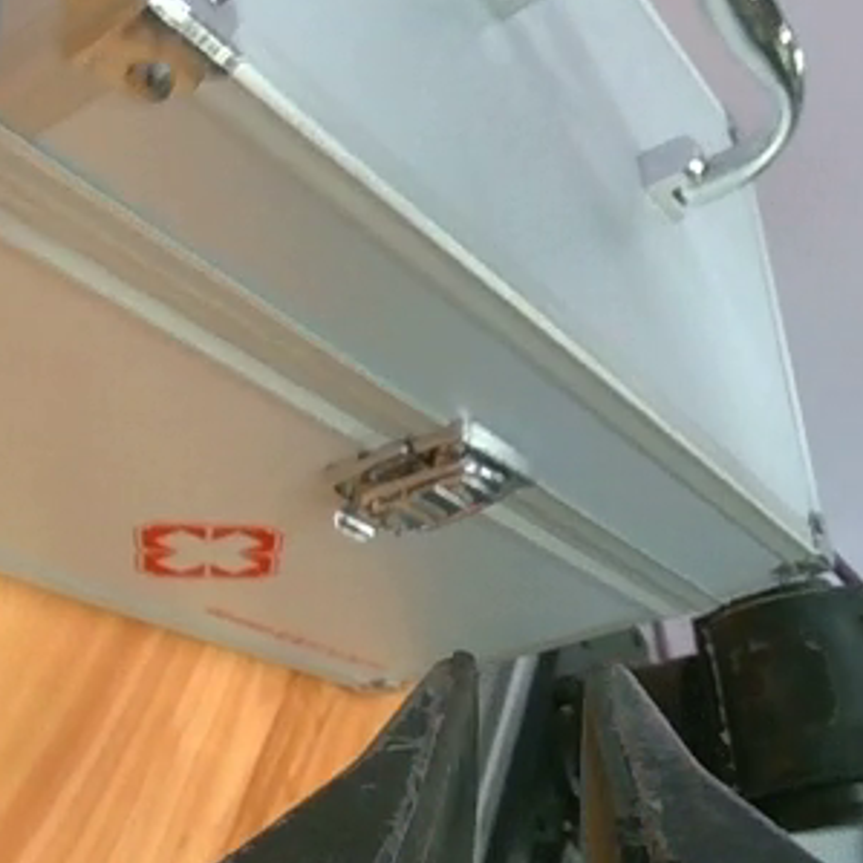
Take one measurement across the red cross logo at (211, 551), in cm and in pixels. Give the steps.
Real span ≈ 3.3 cm
Endpoints: (137, 551), (278, 551)
Span in the image = 278 - 137 = 141 px
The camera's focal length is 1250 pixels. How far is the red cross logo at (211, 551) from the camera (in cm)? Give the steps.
Distance = focal length * real span / span in the image = 1250 * 3.3 / 141 = 29.3 cm
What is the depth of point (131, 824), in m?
0.316
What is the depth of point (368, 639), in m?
0.362
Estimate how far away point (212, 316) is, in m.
0.207
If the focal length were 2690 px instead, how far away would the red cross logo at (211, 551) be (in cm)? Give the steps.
Distance = focal length * real span / span in the image = 2690 * 3.3 / 141 = 63.0 cm
